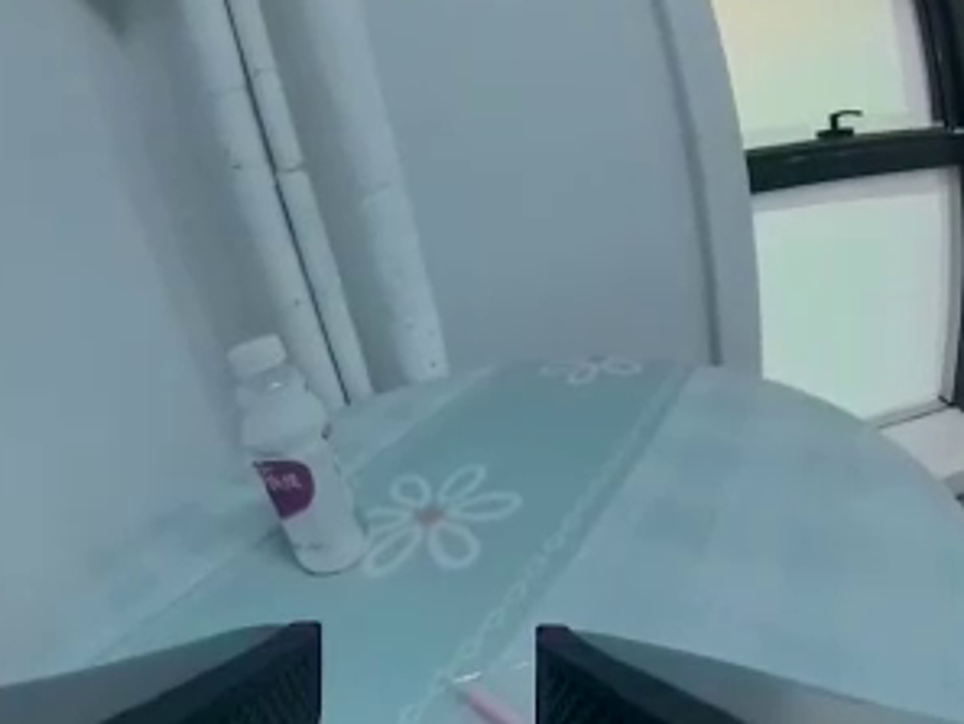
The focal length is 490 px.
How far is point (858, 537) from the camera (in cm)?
25.6
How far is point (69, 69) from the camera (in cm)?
67.2
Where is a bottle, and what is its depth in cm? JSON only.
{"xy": [284, 430], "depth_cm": 34.3}
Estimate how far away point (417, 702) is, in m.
0.257
